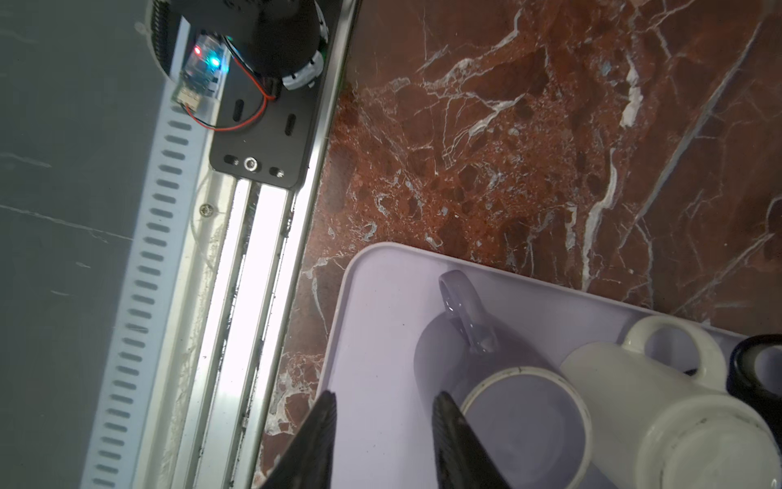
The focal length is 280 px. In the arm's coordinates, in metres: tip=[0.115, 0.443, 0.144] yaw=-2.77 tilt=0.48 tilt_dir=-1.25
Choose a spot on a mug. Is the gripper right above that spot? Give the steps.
Mug: pixel (677, 435)
Spot straight below the gripper: (373, 314)
Offset right in the picture ≈ 0.163 m
Offset up in the picture ≈ -0.044 m
Picture right, in the arm's axes = (cos(yaw), sin(yaw)) = (cos(-2.77), sin(-2.77)) = (-0.932, -0.363)
Picture up, in the arm's axes = (-sin(yaw), cos(yaw)) = (0.363, -0.932)
Move = offset right * picture right + offset up * picture up = 0.163 * (-0.932, -0.363) + (-0.044) * (0.363, -0.932) = (-0.168, -0.018) m
New position = tip + move = (0.115, 0.443) + (-0.168, -0.018) = (-0.053, 0.425) m
Distance to move = sqrt((-0.168)^2 + (-0.018)^2) = 0.169 m
Lined up (within 0.02 m)? 0.169 >= 0.02, so no
